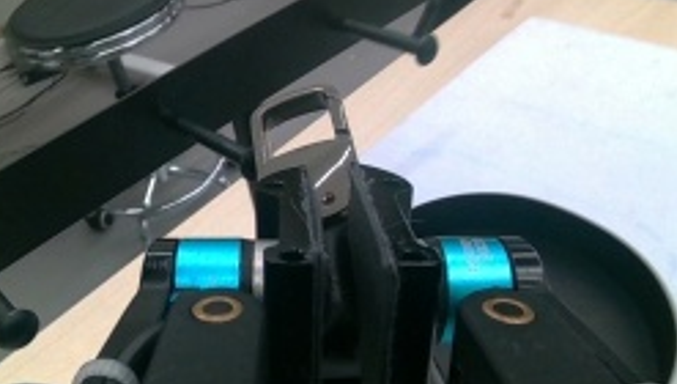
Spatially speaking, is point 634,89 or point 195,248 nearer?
point 195,248

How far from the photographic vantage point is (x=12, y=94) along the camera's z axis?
1.794 metres

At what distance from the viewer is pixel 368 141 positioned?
44.9 cm

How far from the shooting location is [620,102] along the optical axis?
44.9 centimetres

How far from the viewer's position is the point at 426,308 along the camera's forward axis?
0.275 ft

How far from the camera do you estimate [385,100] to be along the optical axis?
488 millimetres

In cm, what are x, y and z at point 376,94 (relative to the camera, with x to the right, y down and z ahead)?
(3.0, -7.9, 49.7)

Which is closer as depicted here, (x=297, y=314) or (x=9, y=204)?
(x=297, y=314)

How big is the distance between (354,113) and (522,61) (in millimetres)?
143

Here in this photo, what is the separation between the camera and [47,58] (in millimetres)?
920

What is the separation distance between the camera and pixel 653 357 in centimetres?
29.3

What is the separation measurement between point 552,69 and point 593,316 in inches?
9.34

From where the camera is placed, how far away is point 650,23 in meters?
0.541

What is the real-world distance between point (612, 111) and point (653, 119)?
26 millimetres

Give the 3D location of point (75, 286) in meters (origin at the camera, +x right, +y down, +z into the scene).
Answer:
(-0.623, 0.224, 1.344)

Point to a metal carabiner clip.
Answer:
[308, 138]

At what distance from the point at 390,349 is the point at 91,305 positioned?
1.094ft

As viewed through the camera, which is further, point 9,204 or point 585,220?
point 585,220
